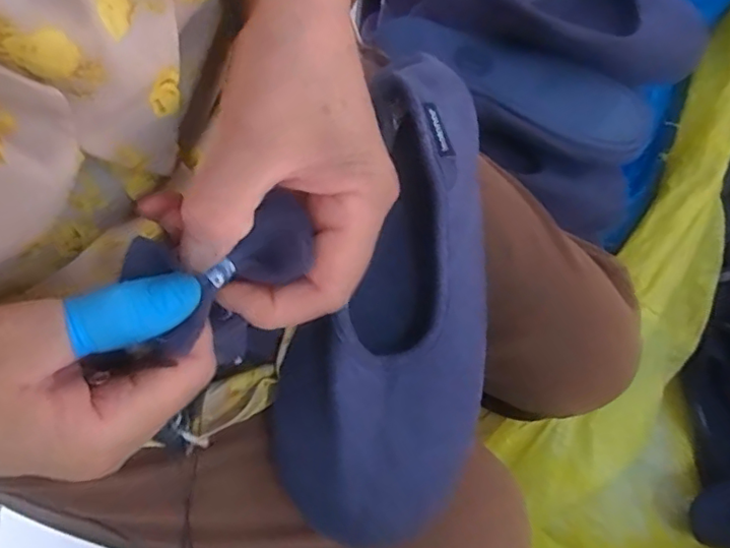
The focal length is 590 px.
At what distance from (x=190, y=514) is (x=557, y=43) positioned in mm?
475

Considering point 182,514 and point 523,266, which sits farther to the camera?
point 523,266

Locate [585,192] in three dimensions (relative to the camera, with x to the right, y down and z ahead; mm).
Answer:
(201, -75, 542)

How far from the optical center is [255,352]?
29.6 centimetres

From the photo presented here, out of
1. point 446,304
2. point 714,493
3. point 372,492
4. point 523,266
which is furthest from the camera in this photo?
point 714,493

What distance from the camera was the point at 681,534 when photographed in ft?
2.532

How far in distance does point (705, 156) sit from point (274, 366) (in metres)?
0.592

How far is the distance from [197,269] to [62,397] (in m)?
0.060

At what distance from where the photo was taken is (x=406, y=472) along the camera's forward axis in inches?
10.97

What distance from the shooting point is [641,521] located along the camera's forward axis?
77.1 centimetres

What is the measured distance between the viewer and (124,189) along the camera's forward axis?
241 millimetres

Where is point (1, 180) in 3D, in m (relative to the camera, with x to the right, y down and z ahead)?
(-0.108, -0.028, 0.170)

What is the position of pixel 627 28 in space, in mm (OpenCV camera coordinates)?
(227, -213, 510)

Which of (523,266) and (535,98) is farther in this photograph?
(535,98)

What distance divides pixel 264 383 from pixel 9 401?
0.136m

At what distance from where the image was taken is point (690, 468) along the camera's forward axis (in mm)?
792

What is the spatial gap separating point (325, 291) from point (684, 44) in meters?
0.496

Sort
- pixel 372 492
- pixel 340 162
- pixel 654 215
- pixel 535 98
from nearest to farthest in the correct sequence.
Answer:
pixel 340 162
pixel 372 492
pixel 535 98
pixel 654 215

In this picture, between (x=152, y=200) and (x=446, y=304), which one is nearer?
(x=152, y=200)

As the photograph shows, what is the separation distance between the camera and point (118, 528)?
30.4cm

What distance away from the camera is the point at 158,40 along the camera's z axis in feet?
0.607

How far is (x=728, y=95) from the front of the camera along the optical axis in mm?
680

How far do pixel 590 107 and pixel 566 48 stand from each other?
5.7cm
